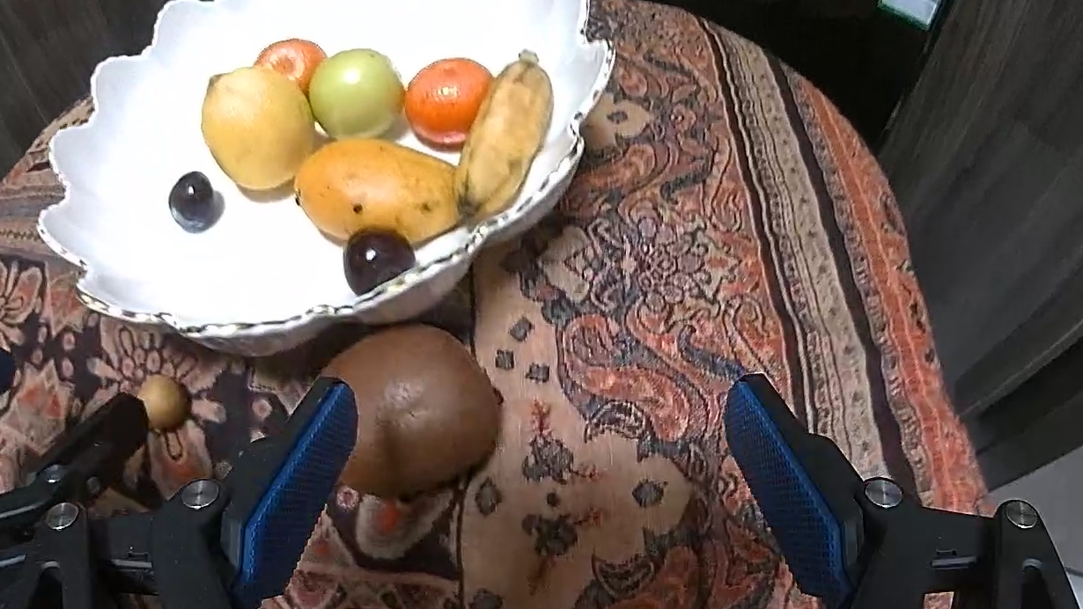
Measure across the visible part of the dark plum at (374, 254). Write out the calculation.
True size ≈ 2.6 cm
Edge pixels: (344, 272), (404, 238)
Apparent size = sqrt((404 - 344)^2 + (272 - 238)^2) = 69 px
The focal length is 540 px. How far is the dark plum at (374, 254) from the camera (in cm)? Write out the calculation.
Depth = focal length * true size / apparent size = 540 * 2.6 / 69 = 20.3 cm
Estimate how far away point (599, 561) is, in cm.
15.4
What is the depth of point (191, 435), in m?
0.178
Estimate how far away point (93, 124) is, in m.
0.218
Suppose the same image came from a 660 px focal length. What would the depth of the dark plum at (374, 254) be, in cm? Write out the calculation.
Depth = focal length * true size / apparent size = 660 * 2.6 / 69 = 24.9 cm
